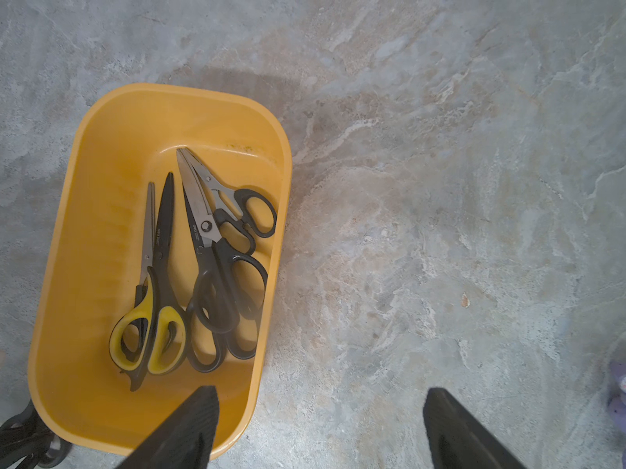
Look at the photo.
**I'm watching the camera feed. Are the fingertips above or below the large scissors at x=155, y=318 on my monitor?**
In the image, the fingertips are below the large scissors at x=155, y=318.

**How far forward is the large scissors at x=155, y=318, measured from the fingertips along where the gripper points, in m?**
Ignoring sideways offset, the large scissors at x=155, y=318 is ahead of the fingertips along the approach axis by 0.122 metres.

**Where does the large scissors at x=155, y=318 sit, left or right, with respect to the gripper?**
With respect to the fingers, the large scissors at x=155, y=318 is located on the left.

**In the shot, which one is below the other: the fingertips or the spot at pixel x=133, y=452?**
The spot at pixel x=133, y=452 appears below the fingertips in the shot.

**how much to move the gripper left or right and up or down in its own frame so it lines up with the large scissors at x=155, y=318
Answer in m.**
The alignment correction needed for the large scissors at x=155, y=318 in the gripper's frame is 0.149 metres to the left and 0.070 metres down.

